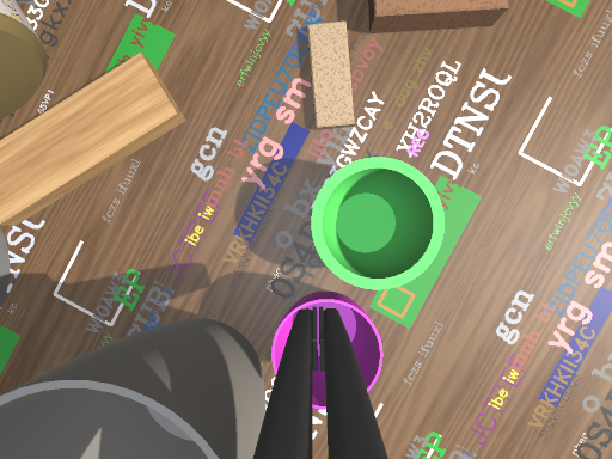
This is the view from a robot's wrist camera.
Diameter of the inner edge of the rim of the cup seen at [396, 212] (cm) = 4.6
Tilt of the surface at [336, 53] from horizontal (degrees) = 0
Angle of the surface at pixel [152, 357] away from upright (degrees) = 3
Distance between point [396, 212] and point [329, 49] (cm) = 8.8
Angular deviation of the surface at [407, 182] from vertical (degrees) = 5
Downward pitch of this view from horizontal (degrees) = 88
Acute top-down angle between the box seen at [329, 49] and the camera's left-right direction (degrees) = 85
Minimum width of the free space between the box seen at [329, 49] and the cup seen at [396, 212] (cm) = 2.7
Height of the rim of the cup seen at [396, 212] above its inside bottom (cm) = 4.2
